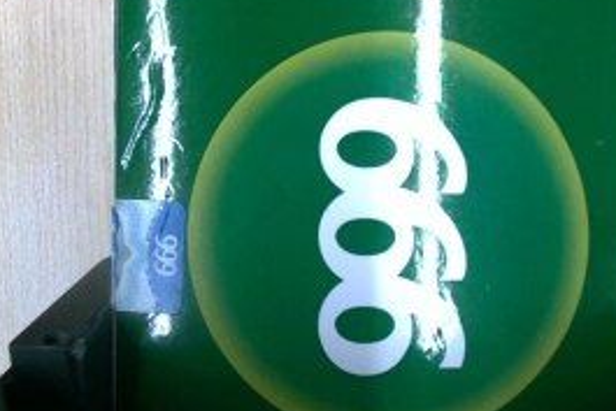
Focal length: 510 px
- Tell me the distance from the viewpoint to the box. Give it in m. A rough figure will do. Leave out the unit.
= 0.07
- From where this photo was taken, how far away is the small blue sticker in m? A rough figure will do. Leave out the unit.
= 0.07
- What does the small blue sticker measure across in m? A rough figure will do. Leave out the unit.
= 0.01
